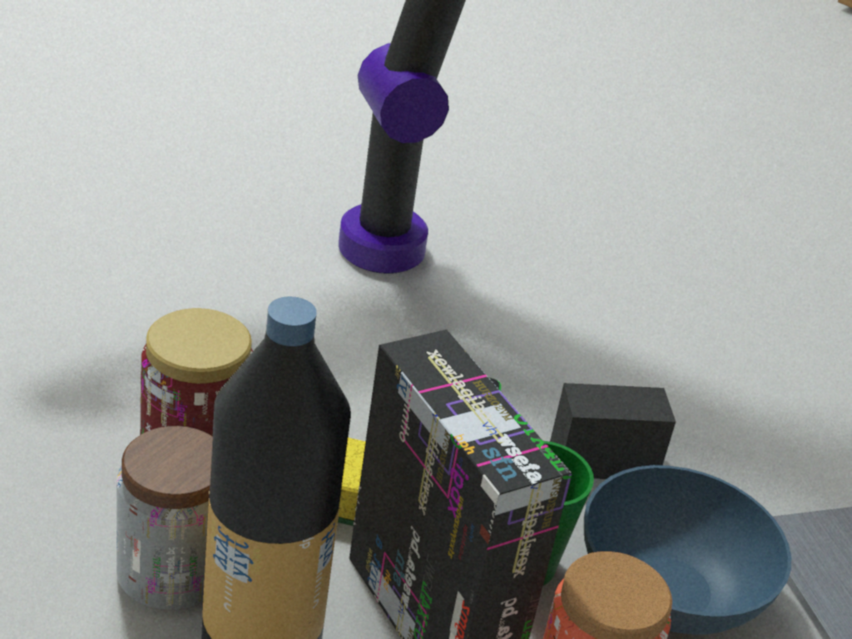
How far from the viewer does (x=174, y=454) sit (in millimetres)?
1023

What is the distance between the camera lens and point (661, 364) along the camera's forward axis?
139.6 centimetres

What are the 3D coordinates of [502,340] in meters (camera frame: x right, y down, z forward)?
(0.076, 0.021, 1.394)

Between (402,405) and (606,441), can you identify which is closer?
(402,405)

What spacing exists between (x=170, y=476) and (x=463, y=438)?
0.223 meters

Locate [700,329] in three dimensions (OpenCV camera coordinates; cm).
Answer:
(28.5, 1.0, 145.6)

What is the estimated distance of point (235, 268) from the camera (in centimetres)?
143.5

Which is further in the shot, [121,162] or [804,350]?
[121,162]

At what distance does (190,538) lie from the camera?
1.014m

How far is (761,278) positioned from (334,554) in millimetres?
656

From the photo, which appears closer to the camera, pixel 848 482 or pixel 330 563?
pixel 330 563

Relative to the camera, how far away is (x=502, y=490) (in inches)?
35.13

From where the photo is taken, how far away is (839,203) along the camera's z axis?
1715 mm

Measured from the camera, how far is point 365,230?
145.9cm

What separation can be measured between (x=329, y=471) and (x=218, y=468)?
0.072 m

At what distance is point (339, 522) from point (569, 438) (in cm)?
21.3

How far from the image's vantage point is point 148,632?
104.0cm
